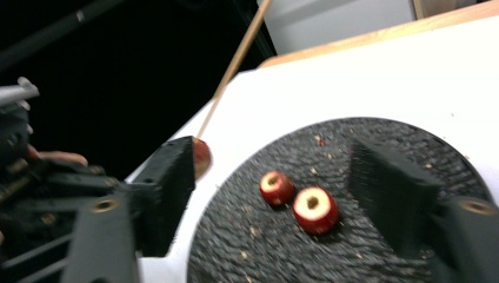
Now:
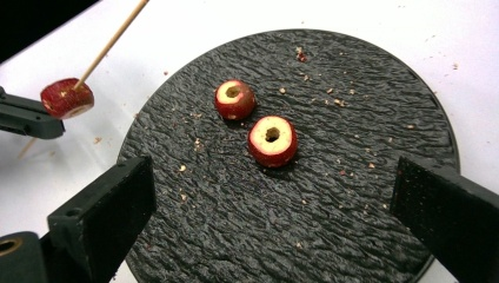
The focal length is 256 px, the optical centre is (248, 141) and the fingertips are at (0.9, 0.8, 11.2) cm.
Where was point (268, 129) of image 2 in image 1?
[307, 198]
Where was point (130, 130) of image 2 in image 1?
[196, 232]
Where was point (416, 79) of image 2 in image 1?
[416, 130]
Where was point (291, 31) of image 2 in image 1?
[308, 127]
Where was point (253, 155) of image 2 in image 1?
[302, 225]
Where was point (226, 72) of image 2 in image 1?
[265, 170]
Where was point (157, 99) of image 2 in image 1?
[213, 203]
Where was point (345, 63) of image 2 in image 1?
[357, 136]
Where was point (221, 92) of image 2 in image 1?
[264, 183]
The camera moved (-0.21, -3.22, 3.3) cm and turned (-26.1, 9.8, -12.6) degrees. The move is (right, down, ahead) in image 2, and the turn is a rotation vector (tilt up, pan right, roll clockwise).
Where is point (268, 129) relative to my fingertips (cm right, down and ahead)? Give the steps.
In image 1: (307, 198)
Lens distortion: small
Corrected for the turn = (307, 198) rotated by (26.1, -9.8, 12.6) degrees = (261, 87)
Shift in y = 87 - 129 = -42 px
Pixels from centre = 87 - 141 = -54 px
Depth = (focal length * move down - pixels from centre * move ahead) / shift = (256 * (-3.22) - (-54) * 3.3) / (-42) = (-824.32 - (-178.2)) / (-42) = -646.12 / (-42) = 15.4 cm
Right of the camera = (x - centre x) * depth / focal length = (268 - 248) * 15.4 / 256 = 1.2 cm
Down from the camera = (y - centre y) * depth / focal length = (129 - 141) * 15.4 / 256 = -0.7 cm
Offset = (right, down, depth) - fingertips = (1.2, -0.7, 15.4) - (0.9, 0.8, 11.2) = (0.3, -1.5, 4.2) cm
Is that point where the fingertips would close? no
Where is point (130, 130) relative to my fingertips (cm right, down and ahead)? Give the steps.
In image 1: (196, 232)
Lens distortion: small
Corrected for the turn = (196, 232) rotated by (26.1, -9.8, 12.6) degrees = (145, 95)
Shift in y = 95 - 130 = -35 px
Pixels from centre = 95 - 141 = -46 px
Depth = (focal length * move down - pixels from centre * move ahead) / shift = (256 * (-3.22) - (-46) * 3.3) / (-35) = (-824.32 - (-151.8)) / (-35) = -672.52 / (-35) = 19.2 cm
Right of the camera = (x - centre x) * depth / focal length = (130 - 248) * 19.2 / 256 = -8.8 cm
Down from the camera = (y - centre y) * depth / focal length = (130 - 141) * 19.2 / 256 = -0.8 cm
Offset = (right, down, depth) - fingertips = (-8.8, -0.8, 19.2) - (0.9, 0.8, 11.2) = (-9.7, -1.6, 8.0) cm
Is that point where the fingertips would close? no
